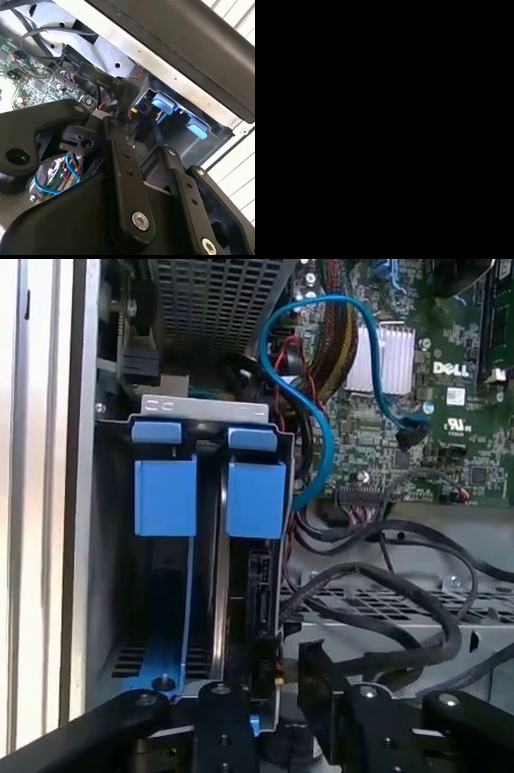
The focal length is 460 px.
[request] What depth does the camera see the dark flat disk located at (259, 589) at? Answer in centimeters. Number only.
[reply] 16.9
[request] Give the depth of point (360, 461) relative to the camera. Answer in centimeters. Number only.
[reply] 31.2
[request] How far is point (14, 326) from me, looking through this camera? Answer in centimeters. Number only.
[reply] 28.5
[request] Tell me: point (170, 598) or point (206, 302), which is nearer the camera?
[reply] point (206, 302)
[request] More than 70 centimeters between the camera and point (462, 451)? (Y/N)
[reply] N
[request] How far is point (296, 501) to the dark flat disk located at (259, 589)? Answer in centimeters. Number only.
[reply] 6.3
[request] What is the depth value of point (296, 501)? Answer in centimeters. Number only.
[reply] 21.9
